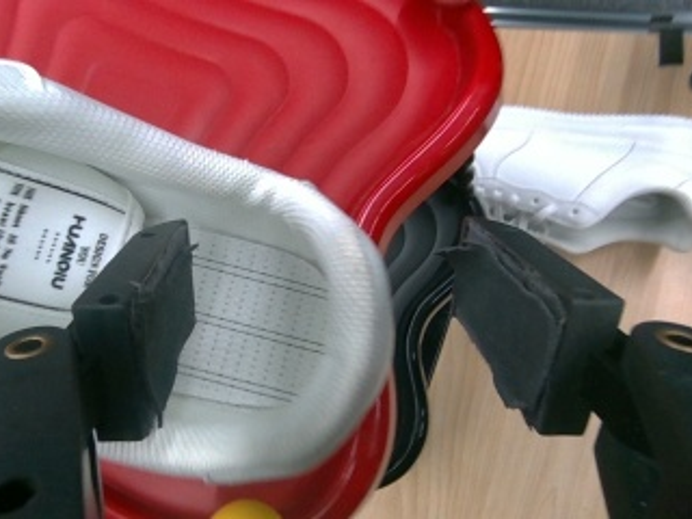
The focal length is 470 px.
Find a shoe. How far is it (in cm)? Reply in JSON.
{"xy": [595, 180], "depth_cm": 38.0}
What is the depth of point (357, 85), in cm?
21.5
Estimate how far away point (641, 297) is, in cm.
43.0
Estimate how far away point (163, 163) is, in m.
0.141
